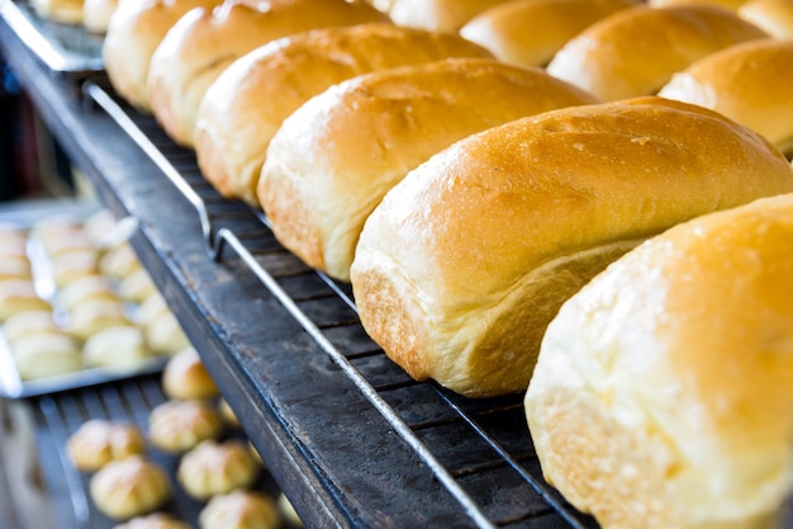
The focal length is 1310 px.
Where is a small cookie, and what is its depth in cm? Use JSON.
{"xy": [103, 443], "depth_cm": 101.7}
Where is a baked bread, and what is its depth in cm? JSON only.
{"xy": [384, 145], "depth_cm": 72.0}
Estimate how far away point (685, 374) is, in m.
0.534
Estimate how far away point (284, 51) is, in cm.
81.9
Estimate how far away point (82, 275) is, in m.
1.259
